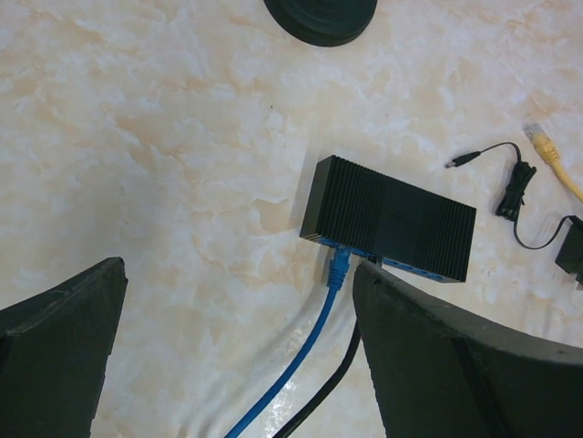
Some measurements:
gap between jaw tips and the black ribbed switch box @ x=374, y=214? 7.6 inches
gap between jaw tips and the yellow plug @ x=546, y=150? 15.6 inches
